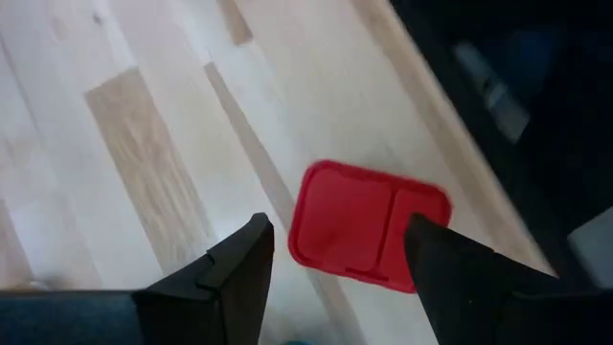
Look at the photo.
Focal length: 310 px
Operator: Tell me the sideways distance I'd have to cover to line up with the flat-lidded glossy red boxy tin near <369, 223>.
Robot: It's 1.5cm right.
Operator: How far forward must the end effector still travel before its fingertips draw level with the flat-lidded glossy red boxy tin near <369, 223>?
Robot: 2.2cm or so.
